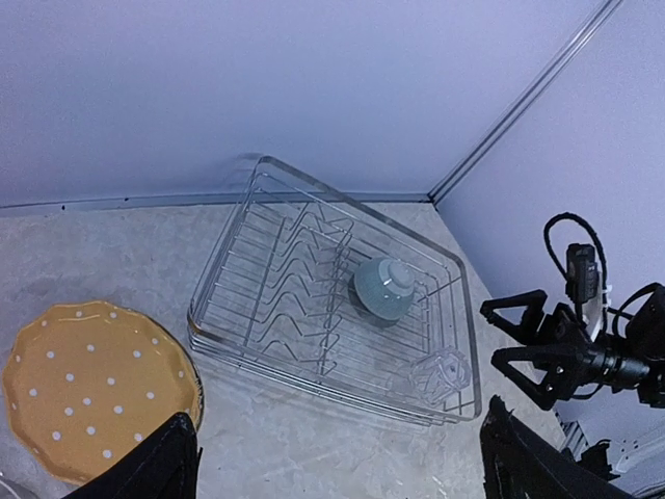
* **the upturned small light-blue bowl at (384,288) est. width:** 9.5 centimetres
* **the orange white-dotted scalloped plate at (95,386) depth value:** 28.0 centimetres
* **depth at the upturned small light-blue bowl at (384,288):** 56.0 centimetres
